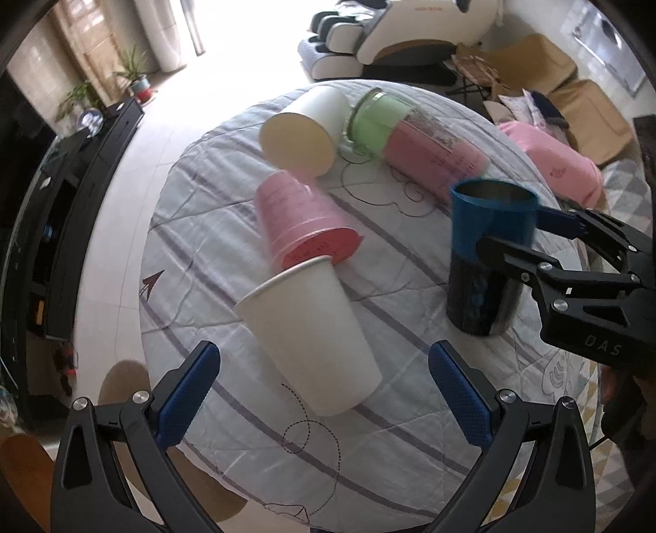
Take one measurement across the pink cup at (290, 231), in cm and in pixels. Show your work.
Real size: about 5.7 cm
Edges: (267, 251), (331, 199)
Size in pixels = sqrt((331 - 267)^2 + (251 - 199)^2) = 82 px
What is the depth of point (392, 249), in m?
0.212
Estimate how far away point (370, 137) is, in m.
0.211
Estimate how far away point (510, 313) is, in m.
0.138
